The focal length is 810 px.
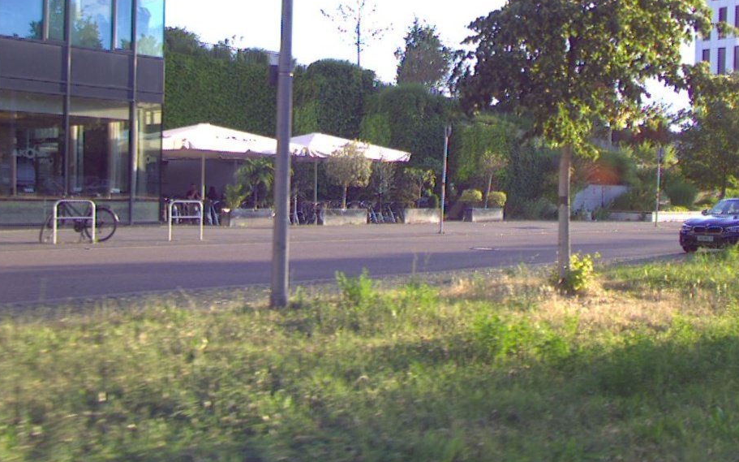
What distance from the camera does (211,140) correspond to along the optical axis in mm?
23701

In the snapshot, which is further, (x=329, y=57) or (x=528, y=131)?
(x=329, y=57)

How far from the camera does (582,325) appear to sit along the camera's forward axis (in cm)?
808

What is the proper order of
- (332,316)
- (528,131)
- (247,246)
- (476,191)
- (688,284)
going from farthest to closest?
(476,191) > (247,246) > (688,284) > (528,131) > (332,316)

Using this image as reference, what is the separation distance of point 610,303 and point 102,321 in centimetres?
589

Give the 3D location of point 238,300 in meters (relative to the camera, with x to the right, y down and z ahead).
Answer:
(-1.46, 0.74, 8.86)

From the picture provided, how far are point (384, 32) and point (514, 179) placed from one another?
32.4ft

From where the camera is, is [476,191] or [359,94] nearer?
[476,191]

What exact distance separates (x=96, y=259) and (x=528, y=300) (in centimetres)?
772

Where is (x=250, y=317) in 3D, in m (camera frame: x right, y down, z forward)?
(-1.10, 0.75, 7.31)

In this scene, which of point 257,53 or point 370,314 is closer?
point 370,314

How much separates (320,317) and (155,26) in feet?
108

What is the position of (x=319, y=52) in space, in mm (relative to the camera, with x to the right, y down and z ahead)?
(-2708, -9105, 42232)

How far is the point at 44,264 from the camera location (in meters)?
12.5

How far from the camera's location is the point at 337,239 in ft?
64.8

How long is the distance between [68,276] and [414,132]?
27529 millimetres

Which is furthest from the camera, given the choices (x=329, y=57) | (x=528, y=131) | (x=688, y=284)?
(x=329, y=57)

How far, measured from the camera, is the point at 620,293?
10.7m

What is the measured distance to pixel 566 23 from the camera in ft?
32.3

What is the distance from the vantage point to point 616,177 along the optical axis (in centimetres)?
4188

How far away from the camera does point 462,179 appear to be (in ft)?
128

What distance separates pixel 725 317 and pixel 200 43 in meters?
31.1

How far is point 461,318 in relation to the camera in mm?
7903
